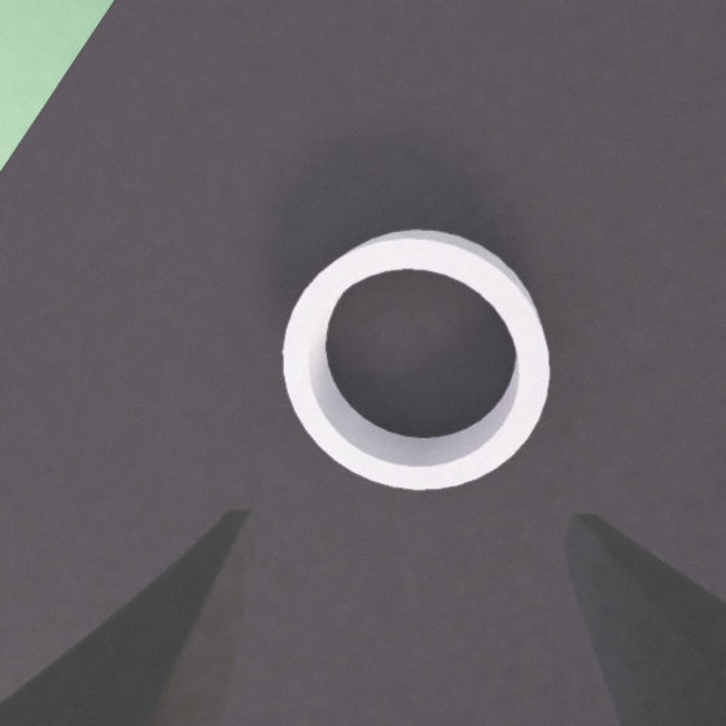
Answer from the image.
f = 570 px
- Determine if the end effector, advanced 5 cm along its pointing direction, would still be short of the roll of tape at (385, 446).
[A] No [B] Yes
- B
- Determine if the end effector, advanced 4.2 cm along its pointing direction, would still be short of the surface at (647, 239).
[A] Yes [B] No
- A
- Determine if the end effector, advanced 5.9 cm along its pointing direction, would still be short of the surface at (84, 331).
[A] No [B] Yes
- B
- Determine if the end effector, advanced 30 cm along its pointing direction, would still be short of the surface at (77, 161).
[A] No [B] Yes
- A
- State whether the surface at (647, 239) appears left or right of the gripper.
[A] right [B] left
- A
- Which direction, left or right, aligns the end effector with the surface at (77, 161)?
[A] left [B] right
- A
